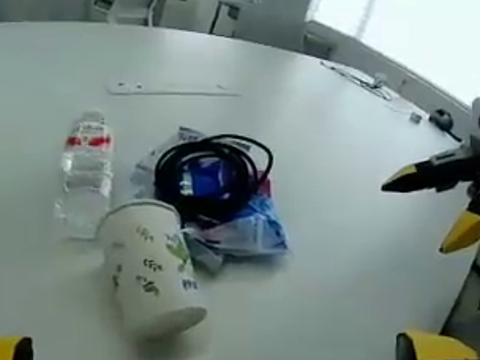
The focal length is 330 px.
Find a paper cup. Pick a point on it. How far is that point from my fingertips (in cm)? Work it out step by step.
Where the fingertips would meet: pixel (208, 322), depth ≈ 12.4 cm
Paper cup: pixel (147, 259), depth ≈ 20.5 cm
Ahead = object depth − fingertip depth = 20.5 − 12.4 = 8.1 cm
Right of the fingertips ≈ -4.0 cm
Down from the fingertips ≈ -0.9 cm
Total distance = √(ahead² + right² + down²) = √(8.1² + (-4.0)² + (-0.9)²) = 9.1 cm
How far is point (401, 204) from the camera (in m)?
0.525
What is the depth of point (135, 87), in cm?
57.5
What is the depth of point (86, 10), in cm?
102.6
